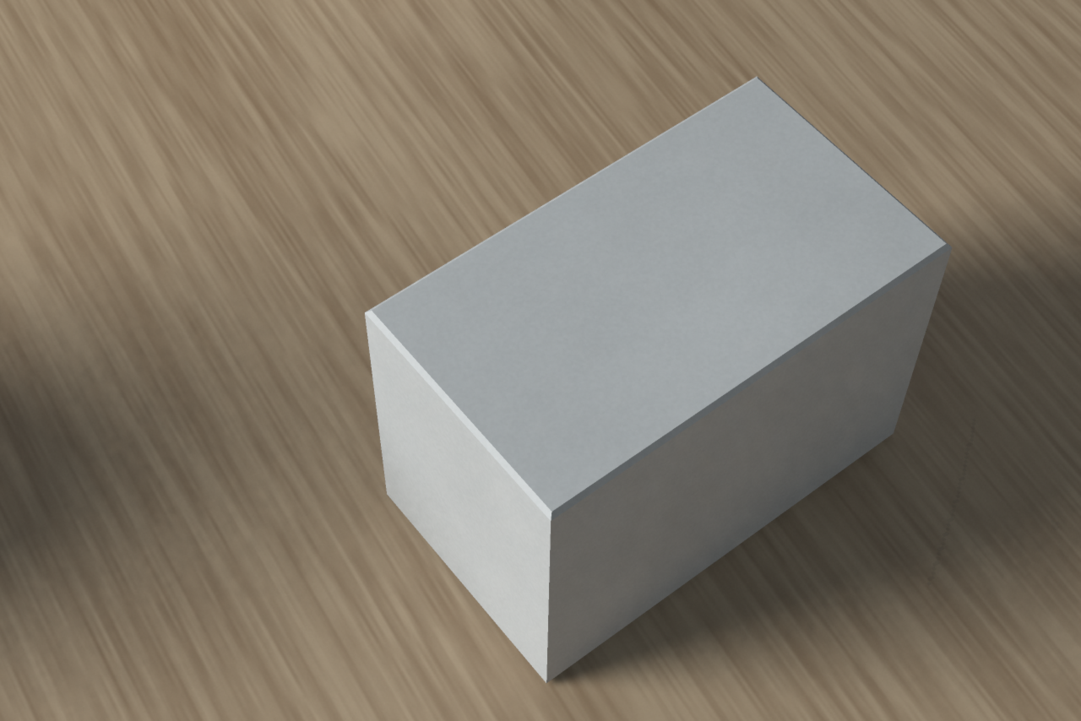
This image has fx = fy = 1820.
> Checking: how far is the box near 649,369 from my camera right now?
27.8 centimeters
> The spot at 594,463 further away than the spot at 380,461? (Y/N)
N
> distance camera the spot at 848,418
31.7 centimeters
> Give me the depth of the spot at 925,550.
32.6 centimeters
> Please verify whether the lens is less than 15 centimeters from the spot at 306,515. (Y/N)
N
